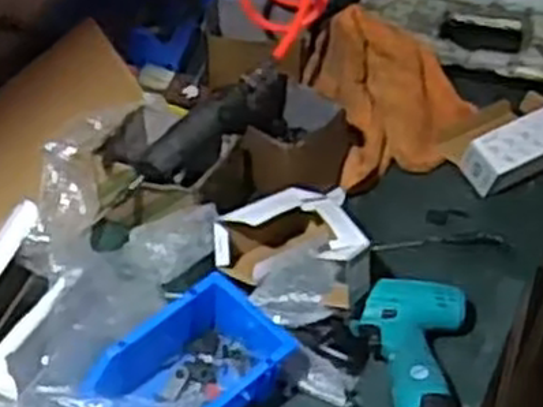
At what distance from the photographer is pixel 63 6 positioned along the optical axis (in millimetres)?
1381

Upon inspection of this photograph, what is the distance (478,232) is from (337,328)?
234 mm

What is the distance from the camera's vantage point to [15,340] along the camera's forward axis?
0.891 meters

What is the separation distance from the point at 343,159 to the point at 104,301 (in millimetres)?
350

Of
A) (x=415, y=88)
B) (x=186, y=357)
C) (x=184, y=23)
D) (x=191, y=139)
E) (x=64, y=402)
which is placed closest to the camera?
(x=64, y=402)

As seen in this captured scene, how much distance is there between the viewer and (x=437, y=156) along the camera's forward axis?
3.973 feet

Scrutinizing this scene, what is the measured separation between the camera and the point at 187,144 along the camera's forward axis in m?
1.083

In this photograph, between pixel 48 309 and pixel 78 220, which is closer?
pixel 48 309

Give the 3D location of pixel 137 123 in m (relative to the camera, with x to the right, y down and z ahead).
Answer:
(-0.159, -0.094, 1.172)

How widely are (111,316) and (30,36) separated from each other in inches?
21.42

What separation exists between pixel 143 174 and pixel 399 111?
1.111 ft

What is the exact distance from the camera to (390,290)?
3.261 ft

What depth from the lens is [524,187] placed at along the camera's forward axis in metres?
1.172

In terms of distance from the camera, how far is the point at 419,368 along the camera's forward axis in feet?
2.981

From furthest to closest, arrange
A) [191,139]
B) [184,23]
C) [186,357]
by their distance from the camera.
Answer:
[184,23] → [191,139] → [186,357]

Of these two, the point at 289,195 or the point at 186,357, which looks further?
the point at 289,195

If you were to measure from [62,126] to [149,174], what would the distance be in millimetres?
120

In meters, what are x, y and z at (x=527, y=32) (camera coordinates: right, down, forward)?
(0.345, -0.231, 1.323)

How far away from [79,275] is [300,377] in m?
0.236

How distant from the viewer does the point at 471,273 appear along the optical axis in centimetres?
105.7

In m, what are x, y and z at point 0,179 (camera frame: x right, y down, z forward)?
(-0.292, -0.025, 1.072)

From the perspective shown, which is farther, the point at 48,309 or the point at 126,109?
the point at 126,109

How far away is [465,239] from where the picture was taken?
109.9cm
